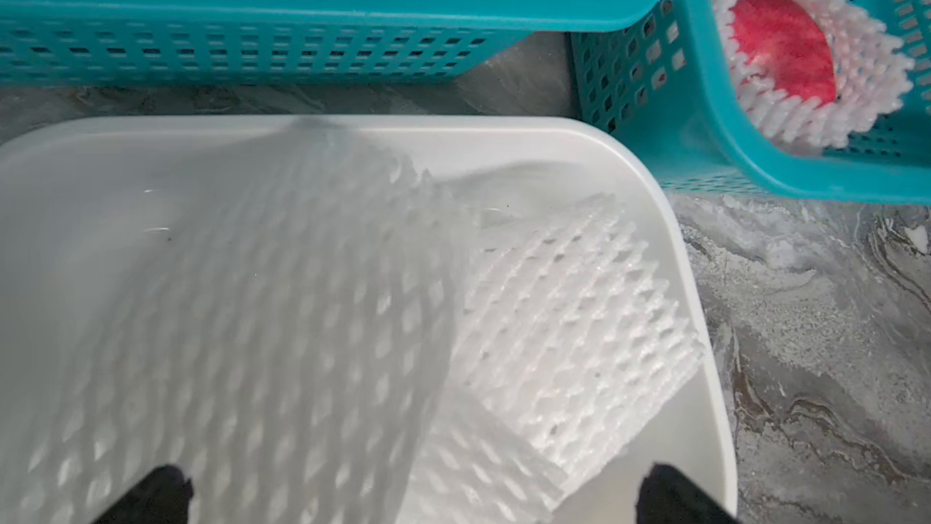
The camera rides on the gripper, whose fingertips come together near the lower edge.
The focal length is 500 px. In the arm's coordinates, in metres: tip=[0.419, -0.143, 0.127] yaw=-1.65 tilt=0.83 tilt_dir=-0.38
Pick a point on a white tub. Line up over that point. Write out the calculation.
White tub: at (710, 412)
Spot straight below the gripper: (334, 443)
Gap right in the picture ≈ 0.123 m
Gap up in the picture ≈ 0.011 m
Picture right, in the arm's axes = (cos(yaw), sin(yaw)) = (cos(-1.65), sin(-1.65)) = (-0.079, -0.997)
Picture up, in the arm's axes = (-sin(yaw), cos(yaw)) = (0.997, -0.079)
Move = gap right · picture right + gap up · picture up = 0.123 · (-0.079, -0.997) + 0.011 · (0.997, -0.079) = (0.001, -0.123) m
New position = tip + move = (0.419, -0.143) + (0.001, -0.123) = (0.420, -0.266) m
Distance to move = √(0.001² + (-0.123)²) = 0.123 m
Lined up before moving (within 0.02 m)? 0.123 ≥ 0.02, so no
